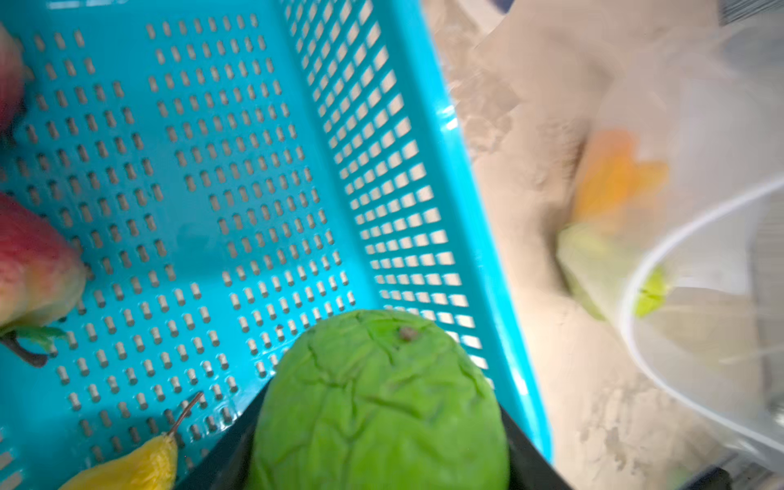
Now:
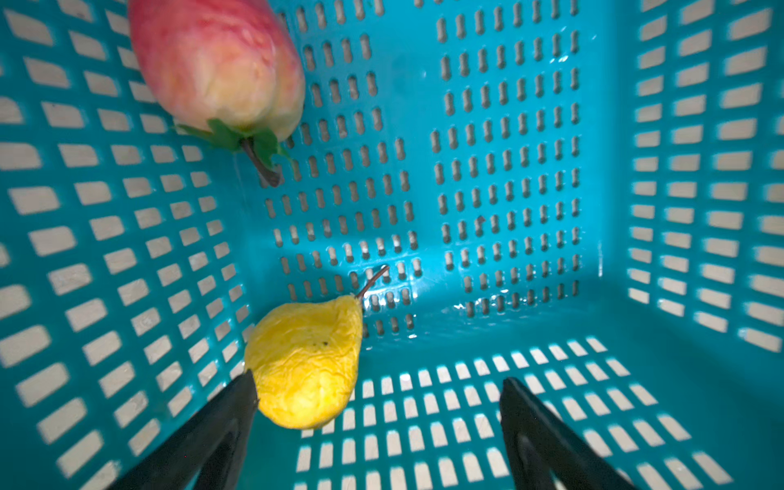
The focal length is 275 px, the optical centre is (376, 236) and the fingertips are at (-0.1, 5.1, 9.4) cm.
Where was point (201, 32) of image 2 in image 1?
out of view
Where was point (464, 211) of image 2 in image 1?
[264, 325]
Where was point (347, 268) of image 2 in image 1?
[159, 408]
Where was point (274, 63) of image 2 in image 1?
[22, 278]
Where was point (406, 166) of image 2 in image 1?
[204, 303]
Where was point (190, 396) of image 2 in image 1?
out of view
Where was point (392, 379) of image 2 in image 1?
out of view
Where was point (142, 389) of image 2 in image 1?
out of view
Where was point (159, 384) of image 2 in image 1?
out of view
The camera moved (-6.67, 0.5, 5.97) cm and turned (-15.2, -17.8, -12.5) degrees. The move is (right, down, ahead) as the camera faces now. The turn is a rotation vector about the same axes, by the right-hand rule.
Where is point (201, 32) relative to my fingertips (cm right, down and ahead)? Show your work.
Same point in image 1: out of view, so can't triangulate
Depth ≈ 8.3 cm
Right of the camera ≈ -5.3 cm
Down from the camera ≈ -5.8 cm
From the fingertips = (right, down, depth) - fingertips = (-5.3, -5.8, 8.3) - (-0.1, 5.1, 9.4) = (-5.2, -10.9, -1.1) cm
Between the fingers? no
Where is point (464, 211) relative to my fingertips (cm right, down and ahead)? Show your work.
Same point in image 1: (264, 325)
Lens distortion: small
Without the rotation = (264, 325) rotated by (15.2, 17.8, 12.5) degrees = (350, 231)
Disparity in x = 350 - 464 = -114 px
Pixels from centre = 350 - 376 = -26 px
Depth = (focal length * move right - pixels from centre * move ahead) / disparity = (275 * (-6.67) - (-26) * 5.97) / (-114) = (-1834.25 - (-155.22)) / (-114) = -1679.03 / (-114) = 14.7 cm
Right of the camera = (x - centre x) * depth / focal length = (464 - 376) * 14.7 / 275 = 4.7 cm
Down from the camera = (y - centre y) * depth / focal length = (211 - 236) * 14.7 / 275 = -1.3 cm
From the fingertips = (right, down, depth) - fingertips = (4.7, -1.3, 14.7) - (-0.1, 5.1, 9.4) = (4.8, -6.4, 5.3) cm
Between the fingers? no
